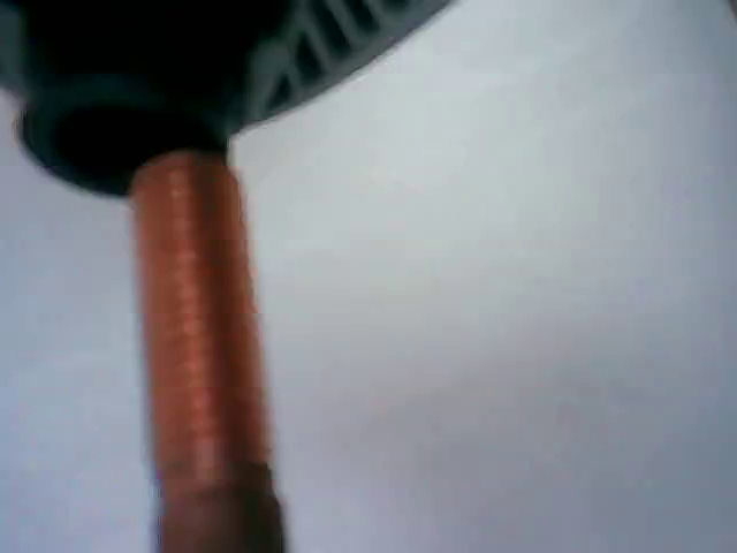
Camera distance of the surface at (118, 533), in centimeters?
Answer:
The camera is 19.3 cm from the surface at (118, 533).
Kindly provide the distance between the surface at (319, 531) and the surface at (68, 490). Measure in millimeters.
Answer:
It comes to 99 mm.
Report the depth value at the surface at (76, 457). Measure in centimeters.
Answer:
20.9 cm, roughly.
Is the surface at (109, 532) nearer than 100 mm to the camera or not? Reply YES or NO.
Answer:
NO
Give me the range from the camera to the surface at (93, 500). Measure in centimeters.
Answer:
The depth is 20.0 cm.
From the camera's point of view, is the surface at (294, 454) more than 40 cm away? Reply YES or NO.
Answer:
NO
